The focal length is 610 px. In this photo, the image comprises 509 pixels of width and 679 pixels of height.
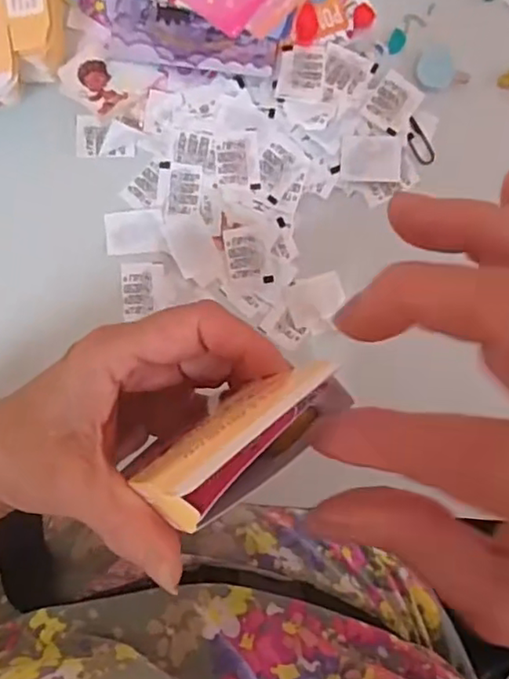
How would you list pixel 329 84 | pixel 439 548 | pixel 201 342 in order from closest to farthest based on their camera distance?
pixel 439 548 < pixel 201 342 < pixel 329 84

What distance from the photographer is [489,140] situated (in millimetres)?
347

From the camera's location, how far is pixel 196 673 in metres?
0.23

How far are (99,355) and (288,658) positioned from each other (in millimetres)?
146

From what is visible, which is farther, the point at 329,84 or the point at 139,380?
the point at 329,84

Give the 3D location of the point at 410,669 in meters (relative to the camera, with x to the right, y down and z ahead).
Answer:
(0.069, 0.146, 0.263)

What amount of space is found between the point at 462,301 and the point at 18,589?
0.24m

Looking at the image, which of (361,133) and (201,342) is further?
(361,133)

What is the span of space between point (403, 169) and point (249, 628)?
245 millimetres

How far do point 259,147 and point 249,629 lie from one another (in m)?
0.24

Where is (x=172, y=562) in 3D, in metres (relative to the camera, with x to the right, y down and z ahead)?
(-0.026, 0.071, 0.191)

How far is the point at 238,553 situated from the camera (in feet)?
0.96

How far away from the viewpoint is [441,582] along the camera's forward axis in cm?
16.7

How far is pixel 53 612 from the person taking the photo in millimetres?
251

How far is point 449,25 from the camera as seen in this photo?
0.35 meters

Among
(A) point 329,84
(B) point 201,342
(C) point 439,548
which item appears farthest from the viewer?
(A) point 329,84

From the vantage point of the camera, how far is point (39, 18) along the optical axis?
29.3cm

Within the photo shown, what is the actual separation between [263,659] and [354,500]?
0.11 metres

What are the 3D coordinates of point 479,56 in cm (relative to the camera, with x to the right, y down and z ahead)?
(12.2, -15.3, 34.6)

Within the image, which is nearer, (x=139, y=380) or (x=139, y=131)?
(x=139, y=380)

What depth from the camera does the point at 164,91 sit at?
0.34m

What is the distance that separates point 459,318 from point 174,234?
0.21m

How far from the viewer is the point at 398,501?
0.578ft
